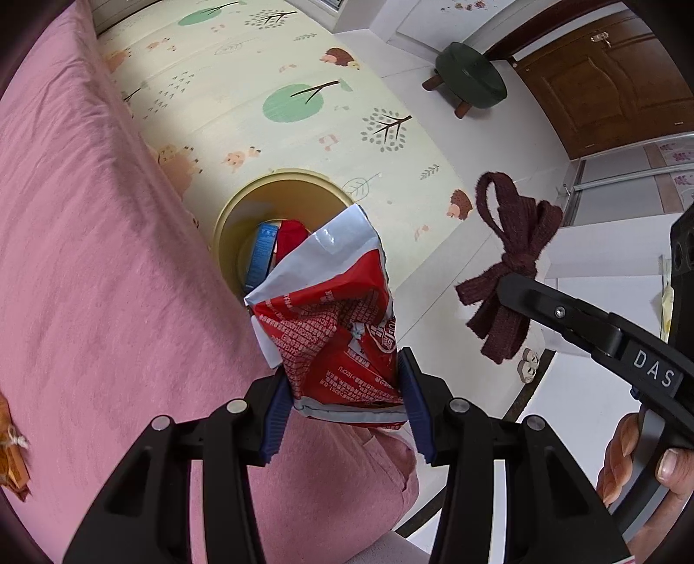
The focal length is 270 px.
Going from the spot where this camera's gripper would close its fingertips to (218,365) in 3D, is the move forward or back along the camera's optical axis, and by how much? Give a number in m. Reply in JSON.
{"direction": "forward", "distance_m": 0.041}

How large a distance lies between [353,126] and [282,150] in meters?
0.255

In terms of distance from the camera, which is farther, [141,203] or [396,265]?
[396,265]

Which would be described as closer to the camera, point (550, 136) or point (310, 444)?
point (310, 444)

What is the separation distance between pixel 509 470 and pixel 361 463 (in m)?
0.202

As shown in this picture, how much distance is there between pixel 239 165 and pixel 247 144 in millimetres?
72

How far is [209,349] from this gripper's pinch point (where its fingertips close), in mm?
107

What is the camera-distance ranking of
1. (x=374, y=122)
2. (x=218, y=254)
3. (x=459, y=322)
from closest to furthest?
(x=218, y=254) → (x=374, y=122) → (x=459, y=322)

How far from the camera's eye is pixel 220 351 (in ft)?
0.575

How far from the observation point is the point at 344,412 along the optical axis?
4.26 inches

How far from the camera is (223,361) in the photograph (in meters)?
0.174

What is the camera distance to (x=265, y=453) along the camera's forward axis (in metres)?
0.062

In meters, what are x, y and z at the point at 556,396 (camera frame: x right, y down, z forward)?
(0.991, 0.509, 0.906)

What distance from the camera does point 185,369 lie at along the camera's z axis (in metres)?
0.159

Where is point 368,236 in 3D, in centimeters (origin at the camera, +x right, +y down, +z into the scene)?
(0.7, -1.9, 9.7)

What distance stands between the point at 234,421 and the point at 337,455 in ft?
0.572

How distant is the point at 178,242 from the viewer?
0.207 metres

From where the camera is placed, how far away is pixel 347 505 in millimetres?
188

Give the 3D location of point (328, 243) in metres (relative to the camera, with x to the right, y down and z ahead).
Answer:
(-0.007, -0.017, 0.099)

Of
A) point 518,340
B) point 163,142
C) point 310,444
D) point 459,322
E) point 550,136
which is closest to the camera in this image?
point 518,340

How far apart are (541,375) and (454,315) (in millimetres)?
746

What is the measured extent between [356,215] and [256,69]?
3.078 ft

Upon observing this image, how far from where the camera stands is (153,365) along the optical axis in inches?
5.91

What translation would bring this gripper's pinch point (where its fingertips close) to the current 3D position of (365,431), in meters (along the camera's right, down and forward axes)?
(0.022, 0.135, 0.158)

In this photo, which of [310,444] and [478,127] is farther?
[478,127]

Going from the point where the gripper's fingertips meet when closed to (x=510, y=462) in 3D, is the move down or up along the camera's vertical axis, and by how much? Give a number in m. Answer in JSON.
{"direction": "down", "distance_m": 0.018}

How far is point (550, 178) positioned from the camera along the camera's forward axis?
1213 millimetres
